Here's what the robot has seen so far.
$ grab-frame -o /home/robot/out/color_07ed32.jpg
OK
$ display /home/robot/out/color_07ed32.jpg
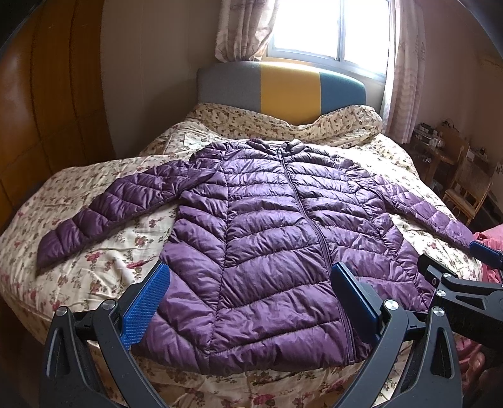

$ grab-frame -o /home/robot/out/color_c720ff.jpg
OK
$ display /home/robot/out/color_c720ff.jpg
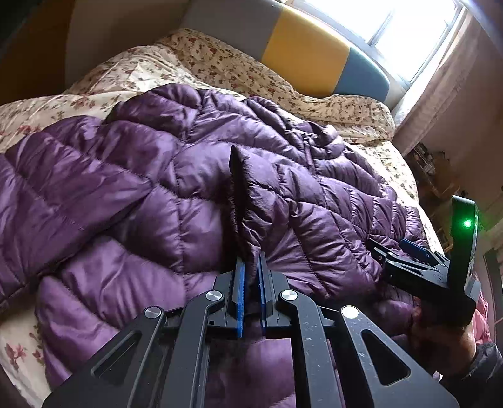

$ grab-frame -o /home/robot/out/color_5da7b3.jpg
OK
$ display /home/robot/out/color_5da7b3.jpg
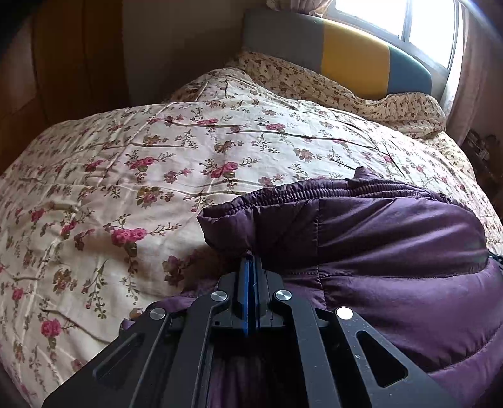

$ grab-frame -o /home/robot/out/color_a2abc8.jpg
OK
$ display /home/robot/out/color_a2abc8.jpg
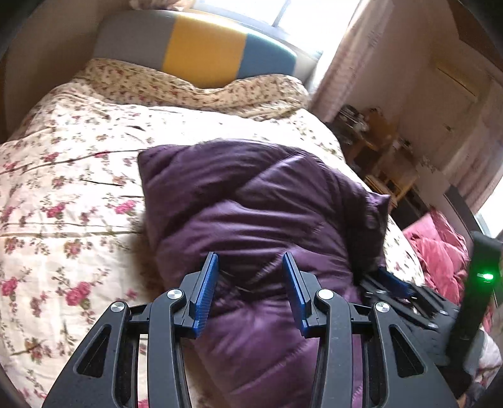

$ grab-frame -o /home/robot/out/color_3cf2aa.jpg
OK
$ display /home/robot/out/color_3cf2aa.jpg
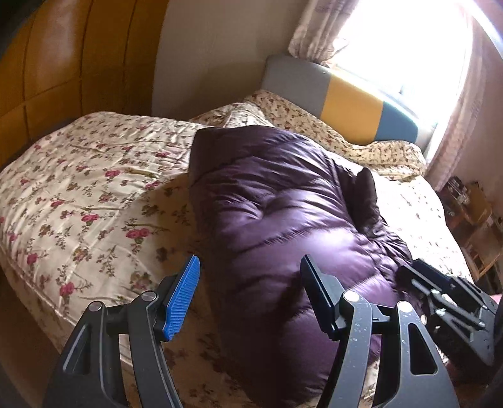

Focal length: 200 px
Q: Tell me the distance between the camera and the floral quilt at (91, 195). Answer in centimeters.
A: 25.2 centimeters
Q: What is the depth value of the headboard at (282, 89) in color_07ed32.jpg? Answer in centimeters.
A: 102.0 centimeters
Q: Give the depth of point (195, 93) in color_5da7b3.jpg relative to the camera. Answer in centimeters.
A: 48.5 centimeters
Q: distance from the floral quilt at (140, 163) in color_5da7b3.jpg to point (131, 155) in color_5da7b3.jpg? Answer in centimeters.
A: 2.6 centimeters
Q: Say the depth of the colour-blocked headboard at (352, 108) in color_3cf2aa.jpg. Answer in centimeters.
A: 94.4 centimeters
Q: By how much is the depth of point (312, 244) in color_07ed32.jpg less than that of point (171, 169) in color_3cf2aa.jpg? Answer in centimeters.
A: 8.3 centimeters
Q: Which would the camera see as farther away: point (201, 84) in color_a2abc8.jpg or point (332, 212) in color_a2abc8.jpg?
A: point (201, 84) in color_a2abc8.jpg
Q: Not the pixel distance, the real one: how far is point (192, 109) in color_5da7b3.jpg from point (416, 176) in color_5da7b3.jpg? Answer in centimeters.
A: 41.1 centimeters
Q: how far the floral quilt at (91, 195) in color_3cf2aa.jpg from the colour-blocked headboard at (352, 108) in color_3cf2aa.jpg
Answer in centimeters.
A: 122.9 centimeters
